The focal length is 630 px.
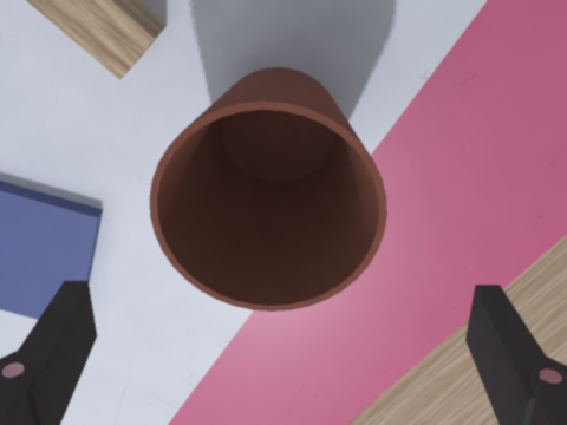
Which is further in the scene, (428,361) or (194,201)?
(428,361)

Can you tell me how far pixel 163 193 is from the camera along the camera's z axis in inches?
9.52

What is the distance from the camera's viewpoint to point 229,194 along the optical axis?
0.305 meters

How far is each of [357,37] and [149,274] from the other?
17.8 centimetres

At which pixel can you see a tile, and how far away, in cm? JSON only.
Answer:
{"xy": [13, 243], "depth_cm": 34.7}

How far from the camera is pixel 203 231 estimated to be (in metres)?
0.273

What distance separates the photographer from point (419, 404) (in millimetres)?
1468

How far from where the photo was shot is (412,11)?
290 millimetres

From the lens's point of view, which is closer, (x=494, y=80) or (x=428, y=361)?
(x=494, y=80)

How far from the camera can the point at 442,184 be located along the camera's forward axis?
33.4 centimetres

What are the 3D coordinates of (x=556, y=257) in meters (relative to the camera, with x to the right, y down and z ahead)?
(0.547, 0.091, 1.267)

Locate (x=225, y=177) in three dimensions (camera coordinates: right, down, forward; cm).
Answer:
(-2.9, -1.7, 30.9)

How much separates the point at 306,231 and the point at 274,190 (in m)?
0.041

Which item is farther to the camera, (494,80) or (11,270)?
(11,270)

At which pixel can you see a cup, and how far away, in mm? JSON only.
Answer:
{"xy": [269, 196], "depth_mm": 318}

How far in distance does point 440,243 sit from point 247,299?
0.455ft

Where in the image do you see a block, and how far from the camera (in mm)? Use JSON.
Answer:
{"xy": [105, 28], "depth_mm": 271}

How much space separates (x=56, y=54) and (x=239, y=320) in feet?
0.593

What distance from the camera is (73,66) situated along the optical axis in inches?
12.13

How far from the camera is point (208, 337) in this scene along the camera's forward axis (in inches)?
15.17
